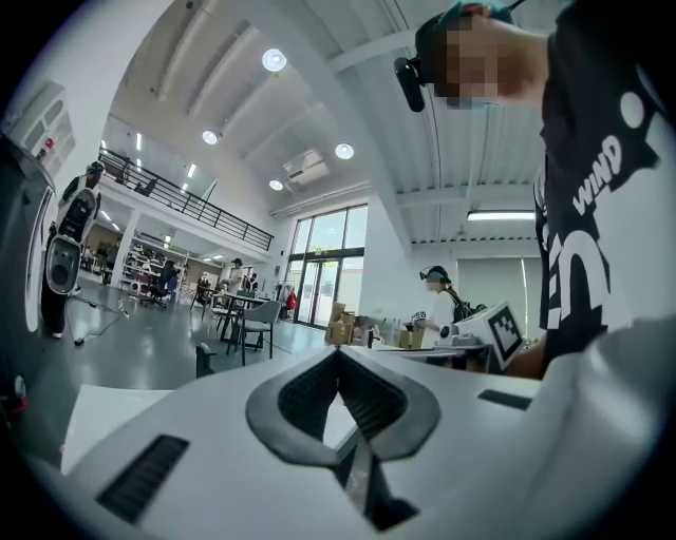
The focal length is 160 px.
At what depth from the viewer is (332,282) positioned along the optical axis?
17.457 ft

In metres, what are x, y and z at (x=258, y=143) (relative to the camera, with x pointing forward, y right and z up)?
(4.381, -2.735, 4.379)

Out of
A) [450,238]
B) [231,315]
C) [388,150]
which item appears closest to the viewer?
[388,150]

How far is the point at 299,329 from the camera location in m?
4.535

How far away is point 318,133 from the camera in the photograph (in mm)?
3868

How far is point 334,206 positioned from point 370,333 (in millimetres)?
5208

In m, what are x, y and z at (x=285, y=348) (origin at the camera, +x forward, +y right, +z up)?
(2.484, -0.868, -1.368)

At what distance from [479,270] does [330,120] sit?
214.13 inches

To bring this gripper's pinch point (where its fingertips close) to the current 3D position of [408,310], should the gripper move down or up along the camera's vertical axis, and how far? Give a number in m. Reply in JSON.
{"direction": "down", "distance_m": 0.920}

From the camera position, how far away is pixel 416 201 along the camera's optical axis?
2.052 m

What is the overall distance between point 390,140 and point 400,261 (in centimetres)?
291.6

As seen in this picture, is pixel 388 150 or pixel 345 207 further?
pixel 345 207

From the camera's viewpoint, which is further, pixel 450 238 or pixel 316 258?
pixel 316 258

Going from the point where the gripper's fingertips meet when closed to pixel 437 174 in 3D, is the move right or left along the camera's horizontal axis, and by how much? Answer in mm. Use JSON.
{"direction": "right", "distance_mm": 1301}

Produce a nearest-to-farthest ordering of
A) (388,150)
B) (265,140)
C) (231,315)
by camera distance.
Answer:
1. (388,150)
2. (231,315)
3. (265,140)

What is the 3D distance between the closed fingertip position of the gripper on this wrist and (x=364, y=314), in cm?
404.2

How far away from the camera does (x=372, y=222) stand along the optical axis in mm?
4577

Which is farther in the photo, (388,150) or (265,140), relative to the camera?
(265,140)

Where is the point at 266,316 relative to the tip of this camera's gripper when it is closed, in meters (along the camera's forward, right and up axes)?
(1.599, -0.814, -0.504)

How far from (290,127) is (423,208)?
449.5 centimetres

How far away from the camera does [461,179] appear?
65.43 inches

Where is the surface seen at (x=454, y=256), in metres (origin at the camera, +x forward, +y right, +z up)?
(3.222, 2.763, 0.281)

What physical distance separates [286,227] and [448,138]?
6.483 metres

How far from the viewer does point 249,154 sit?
186.64 inches

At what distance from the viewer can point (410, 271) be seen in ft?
12.069

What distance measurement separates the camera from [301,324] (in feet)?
17.733

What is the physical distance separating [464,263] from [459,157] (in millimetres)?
2701
